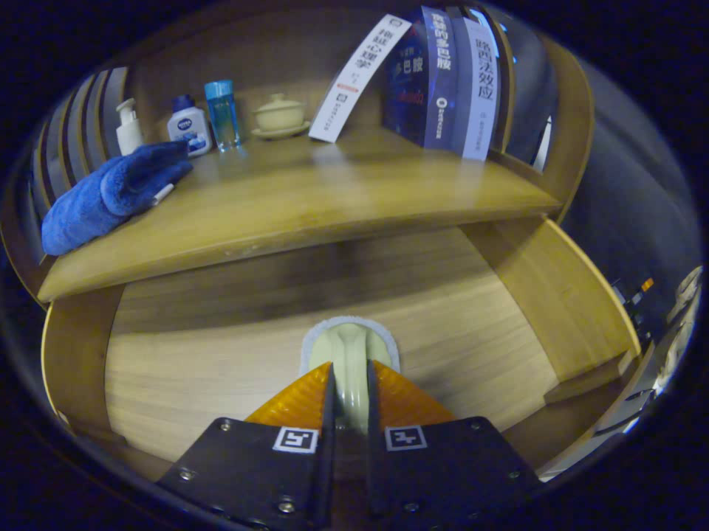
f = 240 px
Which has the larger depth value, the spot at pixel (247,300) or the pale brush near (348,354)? The spot at pixel (247,300) is the more distant one.
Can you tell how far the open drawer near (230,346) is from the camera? 18.3cm from the camera.
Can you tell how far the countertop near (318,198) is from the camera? 14.2cm.
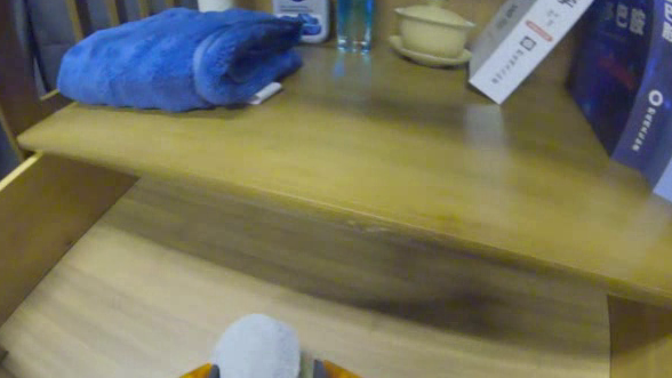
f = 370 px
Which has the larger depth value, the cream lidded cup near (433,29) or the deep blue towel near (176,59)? The cream lidded cup is the more distant one.
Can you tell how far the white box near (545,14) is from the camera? 22.6cm from the camera.
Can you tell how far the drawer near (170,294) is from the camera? 25.1cm.
